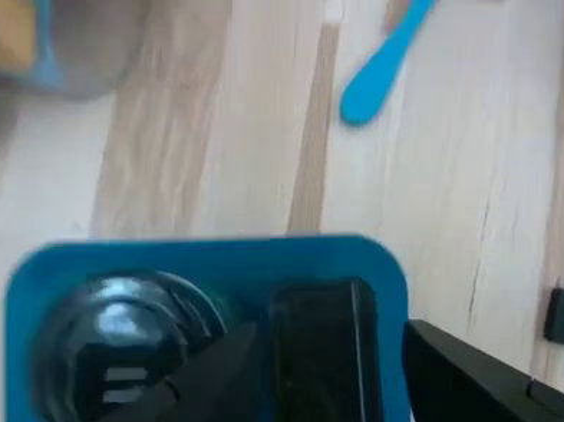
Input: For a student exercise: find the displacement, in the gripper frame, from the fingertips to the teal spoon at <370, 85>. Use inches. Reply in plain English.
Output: Estimate: 1.0 inches to the right, 2.3 inches up and 5.4 inches forward.
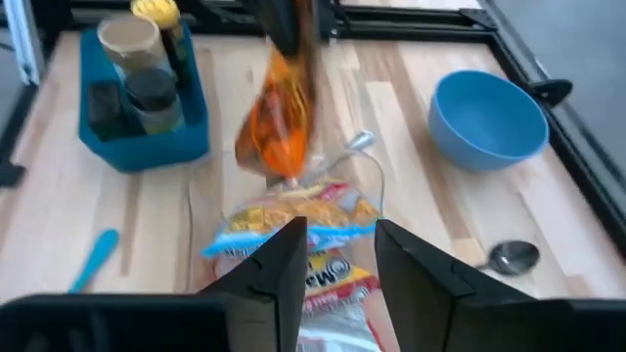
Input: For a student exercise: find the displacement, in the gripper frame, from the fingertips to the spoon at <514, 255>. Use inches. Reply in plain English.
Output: Estimate: 8.6 inches to the right, 6.1 inches down and 8.3 inches forward.
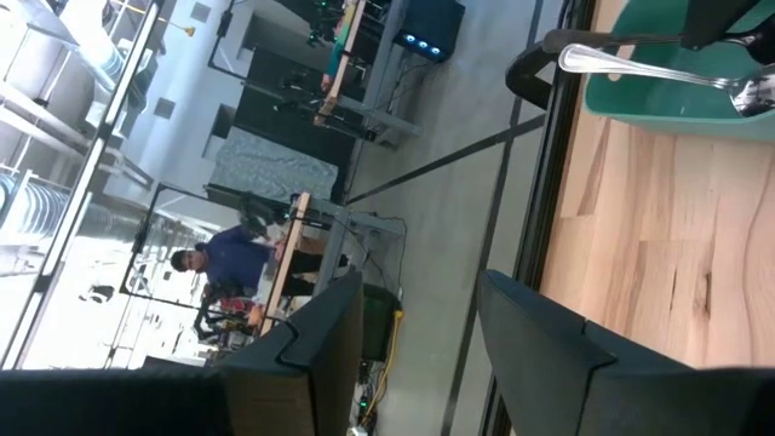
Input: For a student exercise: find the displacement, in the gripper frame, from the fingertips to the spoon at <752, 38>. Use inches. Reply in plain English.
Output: Estimate: 8.2 inches to the right, 3.1 inches up and 6.4 inches forward.
